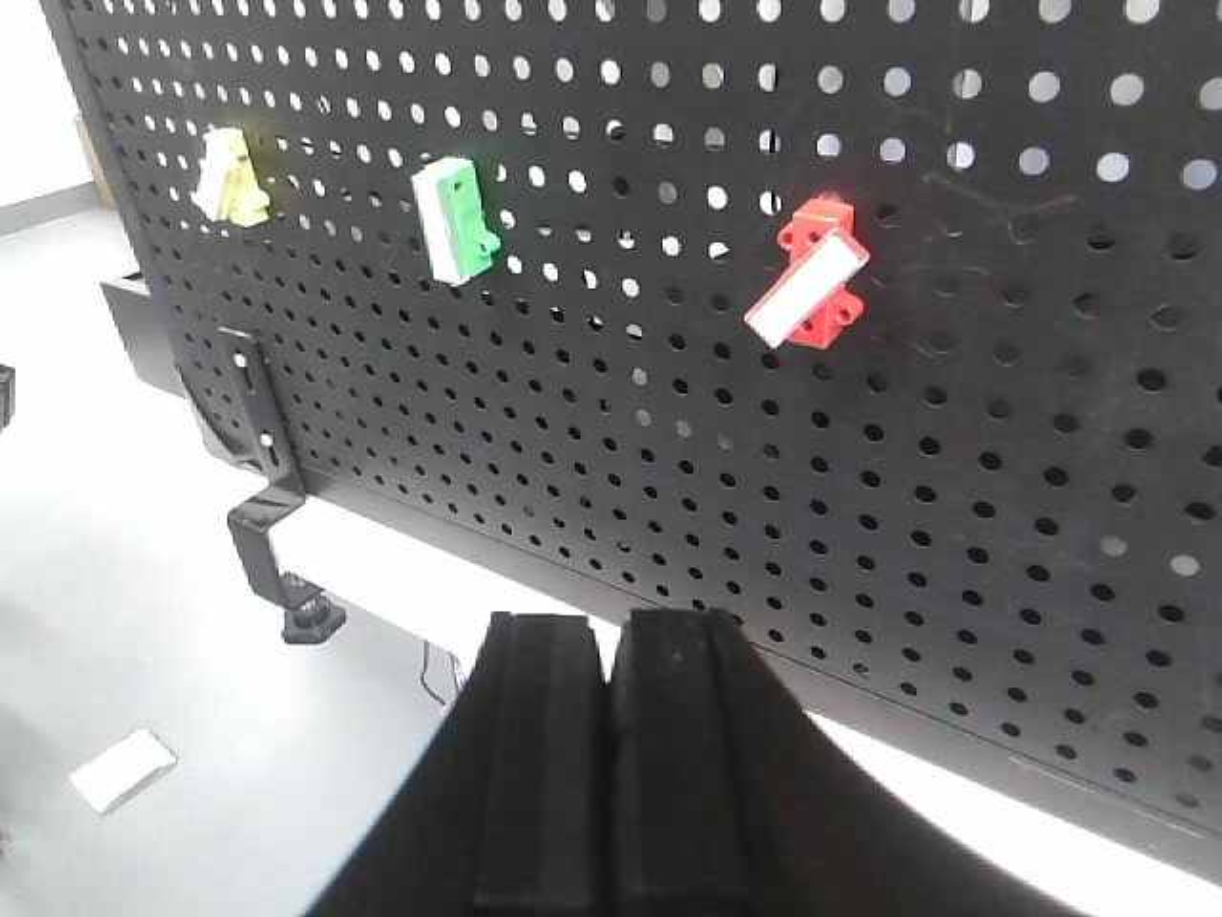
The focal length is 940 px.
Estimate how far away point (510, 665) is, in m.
0.097
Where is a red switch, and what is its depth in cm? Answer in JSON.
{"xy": [808, 306], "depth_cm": 24.3}
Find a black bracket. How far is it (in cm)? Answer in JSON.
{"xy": [312, 616], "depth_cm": 52.6}
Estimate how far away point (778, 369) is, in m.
0.278
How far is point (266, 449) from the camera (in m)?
0.493
